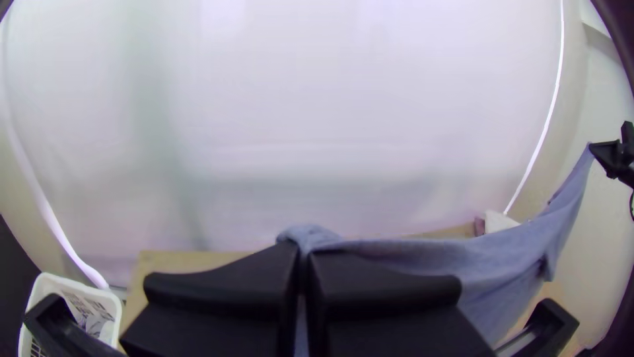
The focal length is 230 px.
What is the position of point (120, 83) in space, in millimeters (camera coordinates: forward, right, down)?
(284, -325, -178)

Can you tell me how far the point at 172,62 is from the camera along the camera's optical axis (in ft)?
0.976

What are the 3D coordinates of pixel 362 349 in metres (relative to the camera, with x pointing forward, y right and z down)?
(0.032, 0.011, 0.030)

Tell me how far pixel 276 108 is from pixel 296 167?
0.136 metres

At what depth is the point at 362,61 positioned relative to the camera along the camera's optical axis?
359 mm

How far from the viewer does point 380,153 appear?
488 millimetres

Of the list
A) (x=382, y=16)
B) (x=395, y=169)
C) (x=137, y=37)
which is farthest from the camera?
(x=395, y=169)

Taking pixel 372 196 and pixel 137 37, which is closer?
pixel 137 37

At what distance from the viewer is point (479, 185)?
641 mm

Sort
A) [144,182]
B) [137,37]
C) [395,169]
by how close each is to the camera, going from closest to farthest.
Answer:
[137,37], [144,182], [395,169]

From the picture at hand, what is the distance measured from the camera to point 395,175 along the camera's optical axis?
21.03 inches

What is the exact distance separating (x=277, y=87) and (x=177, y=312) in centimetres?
38.2

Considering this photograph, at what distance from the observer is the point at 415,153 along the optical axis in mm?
506

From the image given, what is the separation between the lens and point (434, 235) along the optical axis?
547 millimetres

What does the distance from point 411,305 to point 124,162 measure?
1.714 ft

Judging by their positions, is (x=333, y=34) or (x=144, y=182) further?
(x=144, y=182)

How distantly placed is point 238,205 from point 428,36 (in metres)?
0.556

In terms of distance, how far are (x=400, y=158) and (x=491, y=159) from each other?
428 millimetres

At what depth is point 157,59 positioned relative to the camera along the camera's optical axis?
0.935 ft

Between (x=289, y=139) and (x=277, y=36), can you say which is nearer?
(x=277, y=36)

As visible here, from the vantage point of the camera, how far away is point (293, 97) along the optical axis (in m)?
0.383

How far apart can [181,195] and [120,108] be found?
237 mm

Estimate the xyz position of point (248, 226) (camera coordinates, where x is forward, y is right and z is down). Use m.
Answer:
(0.549, -0.130, 0.108)
